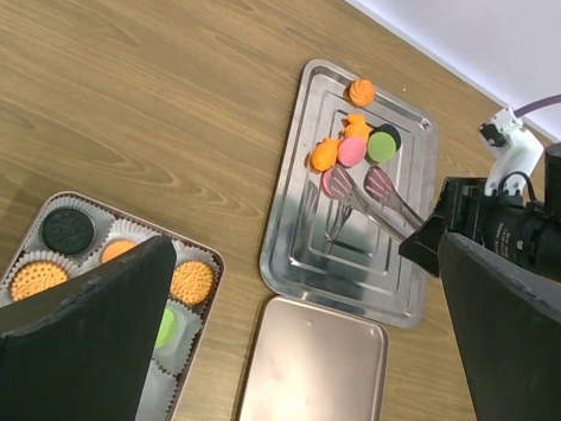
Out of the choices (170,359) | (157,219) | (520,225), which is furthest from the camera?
(157,219)

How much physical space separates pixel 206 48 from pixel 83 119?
0.187 meters

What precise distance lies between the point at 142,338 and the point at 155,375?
0.373 meters

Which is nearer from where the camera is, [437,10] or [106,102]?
[106,102]

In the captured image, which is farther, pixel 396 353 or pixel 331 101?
pixel 331 101

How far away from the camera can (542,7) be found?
670mm

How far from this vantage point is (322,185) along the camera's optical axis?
635mm

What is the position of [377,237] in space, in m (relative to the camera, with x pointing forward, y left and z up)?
(0.658, -0.139, -0.039)

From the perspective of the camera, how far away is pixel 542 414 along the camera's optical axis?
3.25 inches

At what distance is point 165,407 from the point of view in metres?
0.463

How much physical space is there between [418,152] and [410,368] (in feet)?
1.072

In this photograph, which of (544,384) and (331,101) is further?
(331,101)

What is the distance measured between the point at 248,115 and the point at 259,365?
1.023 ft

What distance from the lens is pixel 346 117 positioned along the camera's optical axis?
2.235ft

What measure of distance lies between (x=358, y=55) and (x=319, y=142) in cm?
18.4

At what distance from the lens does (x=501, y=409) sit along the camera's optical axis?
10.1 cm

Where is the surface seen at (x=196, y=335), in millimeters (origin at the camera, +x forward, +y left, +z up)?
(483, 85, -126)

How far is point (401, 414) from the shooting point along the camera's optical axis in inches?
24.08

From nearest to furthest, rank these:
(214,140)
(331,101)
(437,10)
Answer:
(214,140) < (331,101) < (437,10)

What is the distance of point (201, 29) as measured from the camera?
608mm

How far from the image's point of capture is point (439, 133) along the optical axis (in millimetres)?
750

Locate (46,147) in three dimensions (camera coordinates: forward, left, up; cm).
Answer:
(49.6, 24.4, 6.6)

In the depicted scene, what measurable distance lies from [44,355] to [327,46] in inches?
26.93
